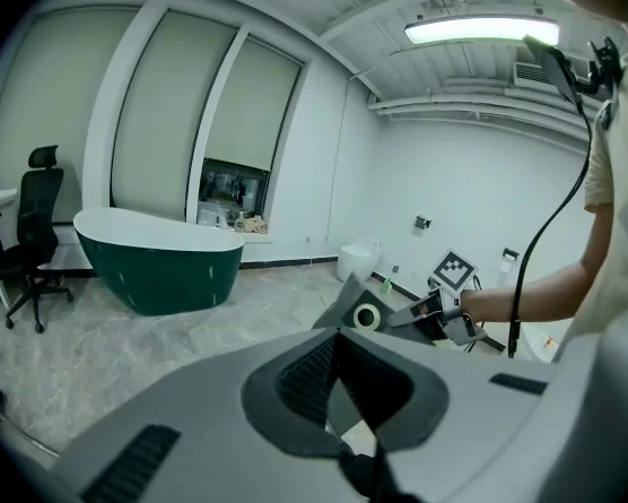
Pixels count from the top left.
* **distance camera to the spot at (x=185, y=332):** 0.98 m
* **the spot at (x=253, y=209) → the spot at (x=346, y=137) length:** 1.55 m
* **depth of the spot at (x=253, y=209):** 2.01 m
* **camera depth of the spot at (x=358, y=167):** 2.34 m
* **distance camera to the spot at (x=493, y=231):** 1.29 m
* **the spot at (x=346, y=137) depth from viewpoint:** 2.03 m
